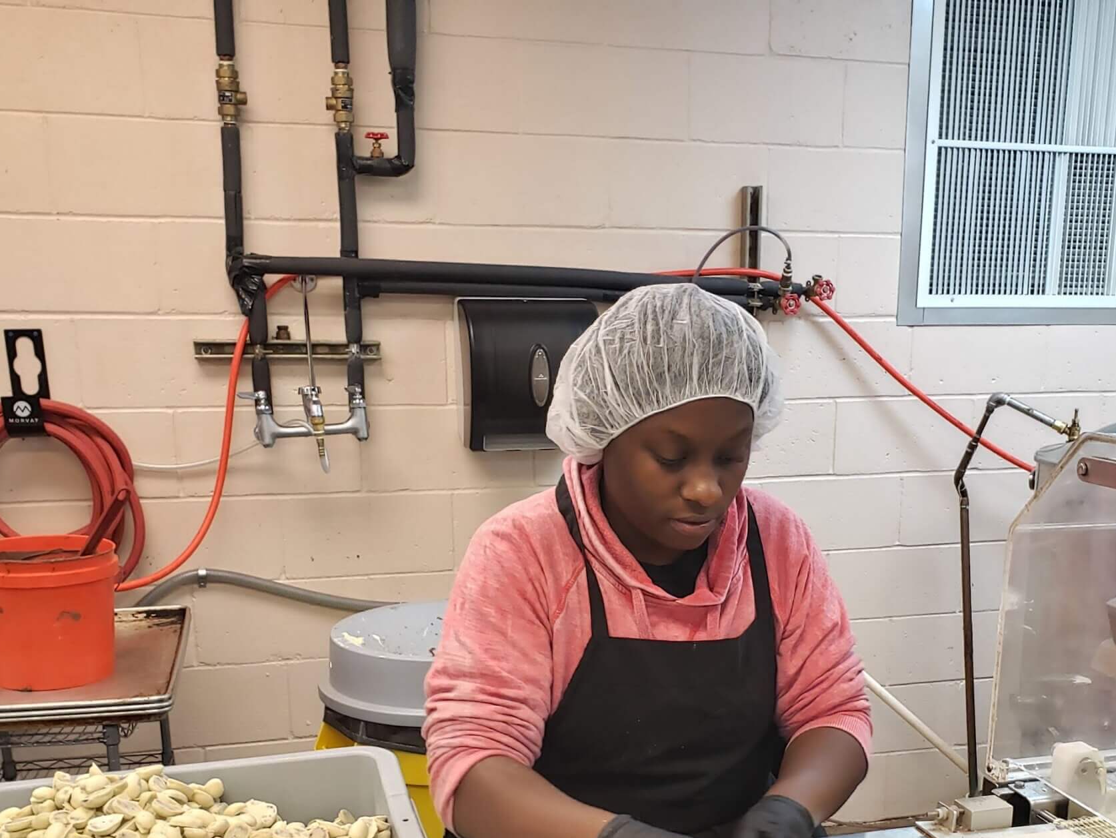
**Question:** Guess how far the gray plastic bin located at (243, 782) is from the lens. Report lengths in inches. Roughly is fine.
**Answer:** 75 inches

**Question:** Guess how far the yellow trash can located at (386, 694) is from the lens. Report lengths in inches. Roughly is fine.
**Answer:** 90 inches

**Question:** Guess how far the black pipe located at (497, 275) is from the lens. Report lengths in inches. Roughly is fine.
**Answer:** 105 inches

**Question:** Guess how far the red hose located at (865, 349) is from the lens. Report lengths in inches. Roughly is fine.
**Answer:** 114 inches

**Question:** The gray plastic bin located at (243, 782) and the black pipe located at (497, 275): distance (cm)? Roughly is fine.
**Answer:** 109 centimetres

